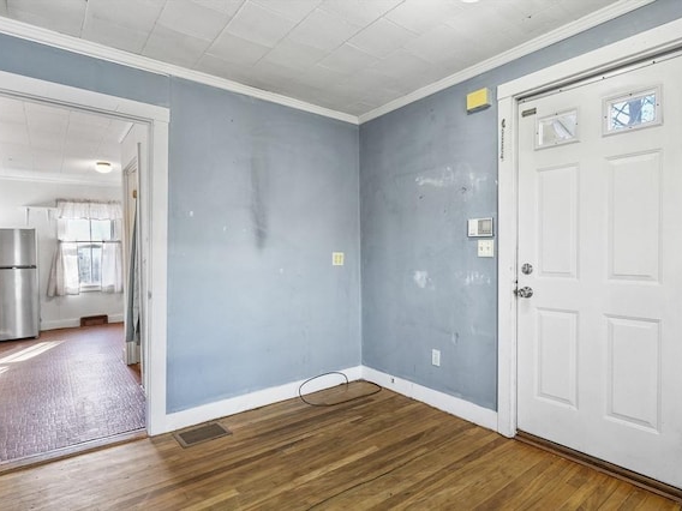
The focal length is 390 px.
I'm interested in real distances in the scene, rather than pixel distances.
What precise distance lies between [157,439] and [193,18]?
262cm

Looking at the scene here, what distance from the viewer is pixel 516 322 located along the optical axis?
255 centimetres

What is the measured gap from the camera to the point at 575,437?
227 centimetres

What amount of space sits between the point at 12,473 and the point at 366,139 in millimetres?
3474

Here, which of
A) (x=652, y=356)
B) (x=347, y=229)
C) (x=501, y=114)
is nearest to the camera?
(x=652, y=356)

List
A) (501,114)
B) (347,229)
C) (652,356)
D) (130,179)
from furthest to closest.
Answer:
(130,179) → (347,229) → (501,114) → (652,356)

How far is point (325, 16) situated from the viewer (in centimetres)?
215

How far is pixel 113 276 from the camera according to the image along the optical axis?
7.29 m

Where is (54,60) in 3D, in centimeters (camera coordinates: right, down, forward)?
(-171, -117, 235)

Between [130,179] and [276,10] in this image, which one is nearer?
[276,10]

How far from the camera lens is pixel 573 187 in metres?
2.28

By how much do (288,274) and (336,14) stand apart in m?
1.97

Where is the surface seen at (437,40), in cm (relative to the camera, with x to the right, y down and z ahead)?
(60, -133, 239)

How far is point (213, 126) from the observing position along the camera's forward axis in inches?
116

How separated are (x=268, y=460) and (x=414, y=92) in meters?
2.89

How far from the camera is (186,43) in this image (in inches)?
95.8

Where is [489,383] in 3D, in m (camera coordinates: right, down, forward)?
(1.03, 0.89, 2.68)

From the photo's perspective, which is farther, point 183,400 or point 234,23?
point 183,400

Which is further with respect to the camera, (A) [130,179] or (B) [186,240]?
(A) [130,179]

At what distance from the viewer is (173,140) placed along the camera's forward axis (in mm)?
2775

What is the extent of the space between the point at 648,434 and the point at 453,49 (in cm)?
249

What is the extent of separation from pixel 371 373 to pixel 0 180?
22.1 feet

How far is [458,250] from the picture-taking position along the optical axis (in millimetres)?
2892
